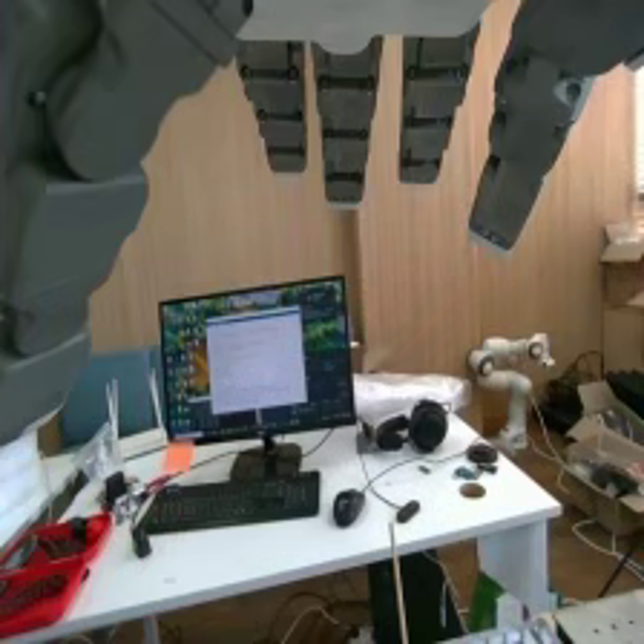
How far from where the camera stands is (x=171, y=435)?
3.710 ft

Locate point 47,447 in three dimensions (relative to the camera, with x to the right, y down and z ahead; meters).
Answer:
(-1.670, 0.572, 2.339)

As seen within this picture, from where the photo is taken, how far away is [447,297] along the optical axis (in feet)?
8.788

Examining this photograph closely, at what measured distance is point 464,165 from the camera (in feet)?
8.679

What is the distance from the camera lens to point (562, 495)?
2.203 m

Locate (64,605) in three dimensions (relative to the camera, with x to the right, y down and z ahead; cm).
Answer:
(-49.3, 40.5, 73.7)

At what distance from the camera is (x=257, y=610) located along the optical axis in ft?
5.533

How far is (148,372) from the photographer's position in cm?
249.1

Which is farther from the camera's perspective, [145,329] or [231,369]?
[145,329]

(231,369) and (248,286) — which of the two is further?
(248,286)

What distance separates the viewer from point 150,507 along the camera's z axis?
100.7 centimetres

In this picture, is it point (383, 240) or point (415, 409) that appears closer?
point (415, 409)

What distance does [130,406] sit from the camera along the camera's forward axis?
2.472 meters

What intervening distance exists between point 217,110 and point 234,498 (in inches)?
83.71

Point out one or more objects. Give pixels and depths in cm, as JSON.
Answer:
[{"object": "monitor", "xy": [326, 360], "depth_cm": 112.4}, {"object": "keyboard", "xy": [240, 501], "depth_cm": 97.7}, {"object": "mouse", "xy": [349, 507], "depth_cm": 88.3}, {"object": "white desk", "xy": [323, 553], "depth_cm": 80.2}]

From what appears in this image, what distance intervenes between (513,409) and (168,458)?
233.9cm

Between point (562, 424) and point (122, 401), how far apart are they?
9.685 feet

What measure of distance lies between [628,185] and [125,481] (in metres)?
3.494
